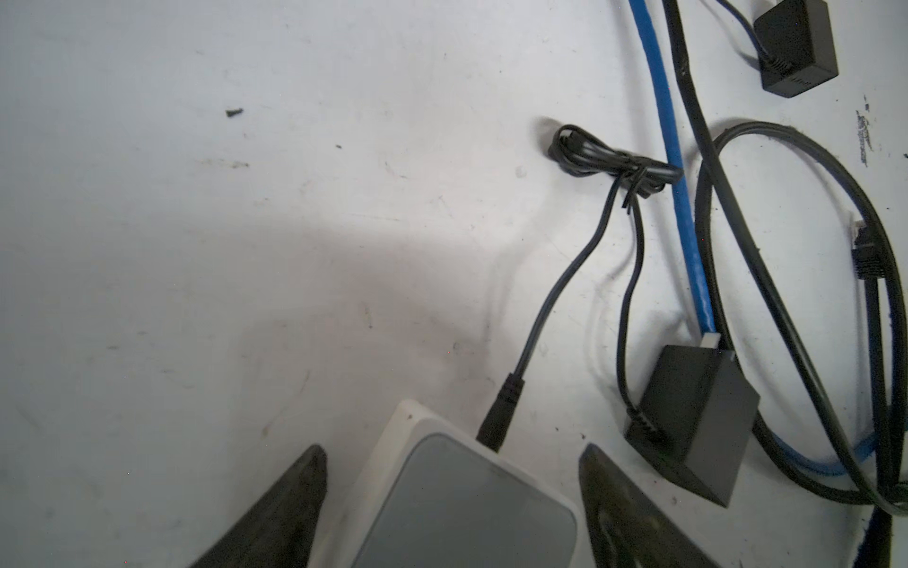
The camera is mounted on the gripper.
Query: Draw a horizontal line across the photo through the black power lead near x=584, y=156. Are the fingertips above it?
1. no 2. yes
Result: 1
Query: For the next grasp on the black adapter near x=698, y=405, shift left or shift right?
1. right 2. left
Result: 1
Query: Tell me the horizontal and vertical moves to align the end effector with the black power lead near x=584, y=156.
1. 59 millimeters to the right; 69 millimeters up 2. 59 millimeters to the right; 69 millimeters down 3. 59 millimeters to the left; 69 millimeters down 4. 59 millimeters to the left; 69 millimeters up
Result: 1
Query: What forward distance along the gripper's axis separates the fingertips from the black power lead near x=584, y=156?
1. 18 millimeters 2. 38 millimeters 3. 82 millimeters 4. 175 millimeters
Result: 3
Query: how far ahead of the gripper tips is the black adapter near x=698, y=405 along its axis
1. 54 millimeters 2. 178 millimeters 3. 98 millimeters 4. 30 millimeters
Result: 4
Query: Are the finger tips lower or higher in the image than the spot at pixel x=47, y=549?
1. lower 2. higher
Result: 2
